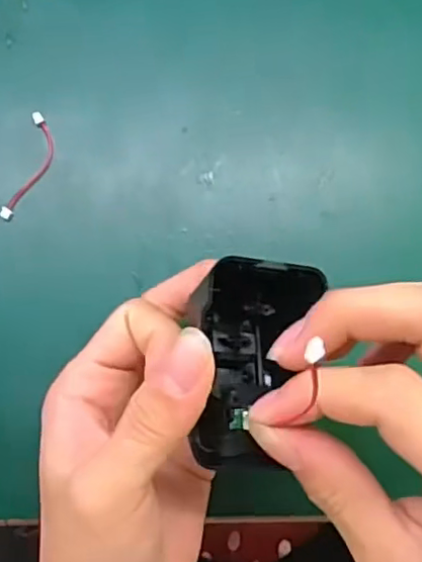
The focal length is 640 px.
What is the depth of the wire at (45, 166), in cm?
30.3
